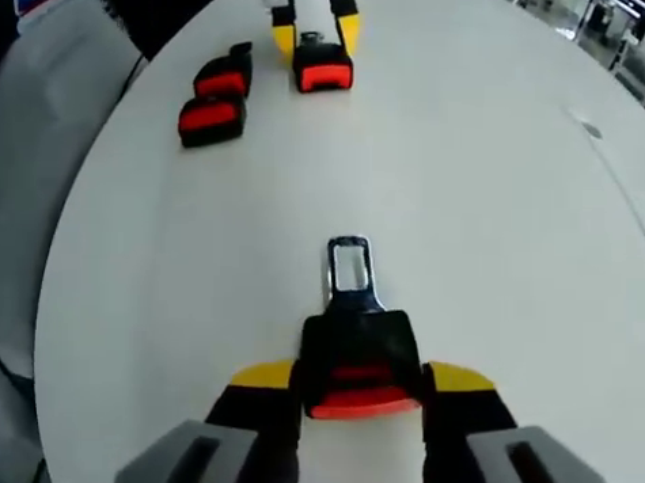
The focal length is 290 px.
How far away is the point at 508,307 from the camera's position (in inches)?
5.50

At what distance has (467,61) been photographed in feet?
0.95

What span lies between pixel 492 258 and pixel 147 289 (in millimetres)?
213

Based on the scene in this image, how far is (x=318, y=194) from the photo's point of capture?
0.589 ft

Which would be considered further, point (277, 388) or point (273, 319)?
point (273, 319)

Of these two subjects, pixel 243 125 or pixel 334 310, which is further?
pixel 243 125

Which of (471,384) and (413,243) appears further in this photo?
(413,243)

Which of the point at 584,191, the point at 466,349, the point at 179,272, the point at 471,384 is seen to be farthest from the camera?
the point at 584,191

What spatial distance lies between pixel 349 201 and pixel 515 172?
0.467ft

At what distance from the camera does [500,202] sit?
0.576 ft

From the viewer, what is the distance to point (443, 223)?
16.8 centimetres

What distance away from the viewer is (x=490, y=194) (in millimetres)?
179

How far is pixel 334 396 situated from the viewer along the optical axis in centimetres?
10.4

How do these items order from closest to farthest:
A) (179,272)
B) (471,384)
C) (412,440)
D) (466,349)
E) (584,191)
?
(471,384)
(412,440)
(466,349)
(179,272)
(584,191)

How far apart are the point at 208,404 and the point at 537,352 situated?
184mm

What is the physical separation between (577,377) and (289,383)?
17.7 cm

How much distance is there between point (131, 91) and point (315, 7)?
13.86 inches

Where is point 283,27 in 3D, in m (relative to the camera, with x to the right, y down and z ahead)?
(-0.043, -0.202, 0.216)

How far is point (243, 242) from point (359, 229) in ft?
0.22

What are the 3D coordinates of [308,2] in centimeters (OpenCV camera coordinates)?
(-4.1, -47.3, 42.3)

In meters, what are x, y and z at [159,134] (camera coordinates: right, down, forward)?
(-0.151, -0.095, 0.219)

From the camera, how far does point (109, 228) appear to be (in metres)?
0.17

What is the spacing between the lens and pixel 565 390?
0.360 feet
